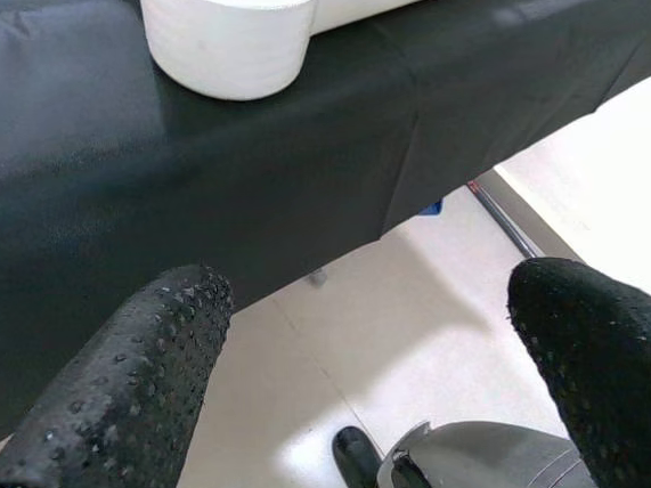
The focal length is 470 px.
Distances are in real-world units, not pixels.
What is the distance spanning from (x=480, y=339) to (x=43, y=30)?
0.917 meters

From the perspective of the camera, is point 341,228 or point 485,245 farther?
point 485,245

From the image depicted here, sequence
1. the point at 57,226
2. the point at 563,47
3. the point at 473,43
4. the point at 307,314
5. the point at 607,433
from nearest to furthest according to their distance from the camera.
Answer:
the point at 607,433 → the point at 57,226 → the point at 473,43 → the point at 563,47 → the point at 307,314

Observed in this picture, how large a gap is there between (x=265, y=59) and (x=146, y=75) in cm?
4.7

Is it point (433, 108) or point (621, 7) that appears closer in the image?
point (433, 108)

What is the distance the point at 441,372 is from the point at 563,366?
0.865 metres

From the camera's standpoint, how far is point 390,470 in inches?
19.85

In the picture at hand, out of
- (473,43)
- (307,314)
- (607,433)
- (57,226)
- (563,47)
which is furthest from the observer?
(307,314)

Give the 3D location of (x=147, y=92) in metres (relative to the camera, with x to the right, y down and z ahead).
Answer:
(-0.067, -0.057, 0.175)

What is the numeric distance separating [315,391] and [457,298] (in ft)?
1.189

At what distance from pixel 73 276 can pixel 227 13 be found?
114mm

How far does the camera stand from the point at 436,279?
98.8 cm

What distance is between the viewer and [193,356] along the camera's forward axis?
0.254 ft

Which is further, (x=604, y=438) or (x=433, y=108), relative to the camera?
(x=433, y=108)

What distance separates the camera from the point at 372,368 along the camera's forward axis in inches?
34.41

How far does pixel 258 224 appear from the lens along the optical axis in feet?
0.731

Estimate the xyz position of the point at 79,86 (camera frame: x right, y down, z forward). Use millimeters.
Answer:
(-88, -57, 168)

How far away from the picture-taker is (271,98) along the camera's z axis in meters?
0.196

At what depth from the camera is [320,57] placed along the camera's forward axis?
0.689 ft

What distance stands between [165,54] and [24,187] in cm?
6.8

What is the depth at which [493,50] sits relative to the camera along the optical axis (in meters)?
0.245

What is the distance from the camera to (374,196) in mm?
268

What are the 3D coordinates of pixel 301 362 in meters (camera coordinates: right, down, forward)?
(-0.043, 0.216, 0.855)
